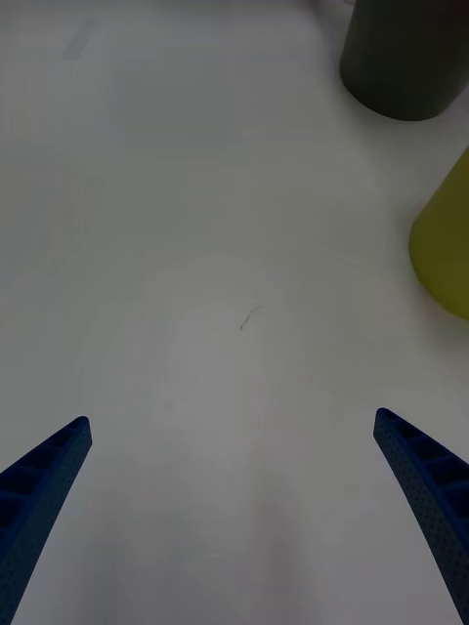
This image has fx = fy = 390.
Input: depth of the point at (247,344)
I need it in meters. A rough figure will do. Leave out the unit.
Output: 0.35
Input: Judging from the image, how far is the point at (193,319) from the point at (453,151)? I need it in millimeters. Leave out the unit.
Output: 403
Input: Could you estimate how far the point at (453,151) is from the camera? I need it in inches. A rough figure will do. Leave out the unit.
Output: 19
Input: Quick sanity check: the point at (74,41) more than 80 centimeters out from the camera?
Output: no
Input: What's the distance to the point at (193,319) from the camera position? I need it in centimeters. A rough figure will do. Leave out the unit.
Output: 35
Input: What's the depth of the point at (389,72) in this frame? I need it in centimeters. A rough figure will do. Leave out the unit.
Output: 44
